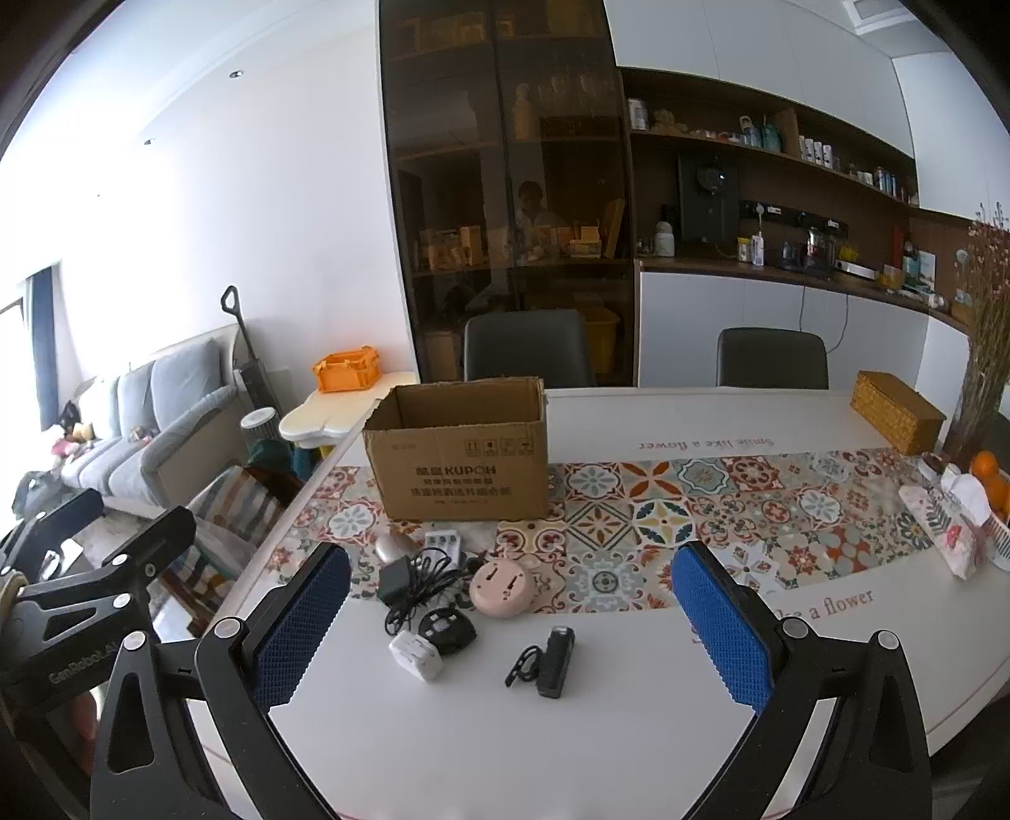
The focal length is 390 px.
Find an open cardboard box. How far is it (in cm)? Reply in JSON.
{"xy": [464, 456], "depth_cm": 47.0}
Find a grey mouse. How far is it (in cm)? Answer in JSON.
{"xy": [392, 547], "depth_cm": 45.7}
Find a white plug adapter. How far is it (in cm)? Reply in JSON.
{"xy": [416, 656], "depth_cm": 30.6}
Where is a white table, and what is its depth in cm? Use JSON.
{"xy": [631, 706], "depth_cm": 28.1}
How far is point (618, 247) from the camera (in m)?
1.221
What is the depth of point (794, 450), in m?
0.589
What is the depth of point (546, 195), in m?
1.249
